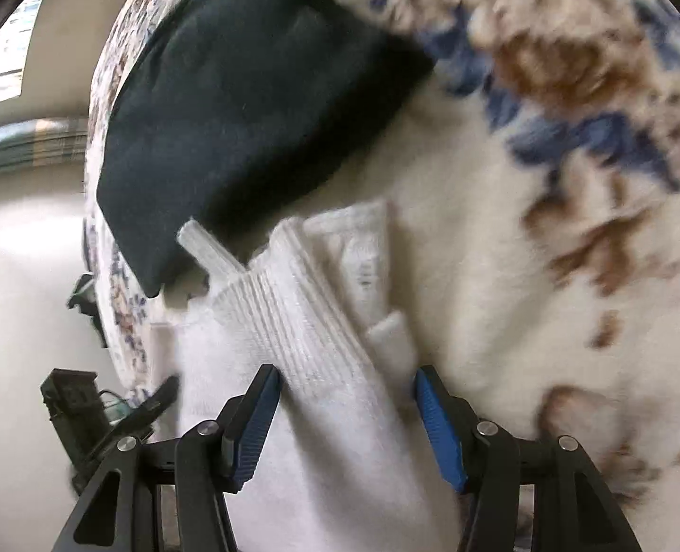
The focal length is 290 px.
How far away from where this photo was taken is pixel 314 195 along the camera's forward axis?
145mm

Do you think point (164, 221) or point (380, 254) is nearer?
point (380, 254)

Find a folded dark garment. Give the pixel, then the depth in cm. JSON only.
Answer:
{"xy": [249, 112], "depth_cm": 11.8}

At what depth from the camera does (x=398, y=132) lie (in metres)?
0.12

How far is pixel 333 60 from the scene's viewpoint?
0.10 metres

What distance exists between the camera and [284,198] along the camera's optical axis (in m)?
0.14

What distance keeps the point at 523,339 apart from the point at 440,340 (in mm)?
38

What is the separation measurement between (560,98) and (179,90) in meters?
0.22

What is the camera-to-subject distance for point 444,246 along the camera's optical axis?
115 millimetres

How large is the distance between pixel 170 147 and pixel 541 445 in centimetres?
24.8

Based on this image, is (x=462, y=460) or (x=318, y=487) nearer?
(x=462, y=460)

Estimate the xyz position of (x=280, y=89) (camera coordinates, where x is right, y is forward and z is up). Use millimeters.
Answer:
(-28, 107, 85)

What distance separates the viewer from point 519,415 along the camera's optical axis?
99 millimetres

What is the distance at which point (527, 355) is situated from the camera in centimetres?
9.9

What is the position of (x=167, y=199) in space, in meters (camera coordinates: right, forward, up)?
(-0.119, 0.166, 0.054)

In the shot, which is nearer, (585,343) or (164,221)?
(585,343)

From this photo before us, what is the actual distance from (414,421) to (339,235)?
0.282ft

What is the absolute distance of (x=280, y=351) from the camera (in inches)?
4.62
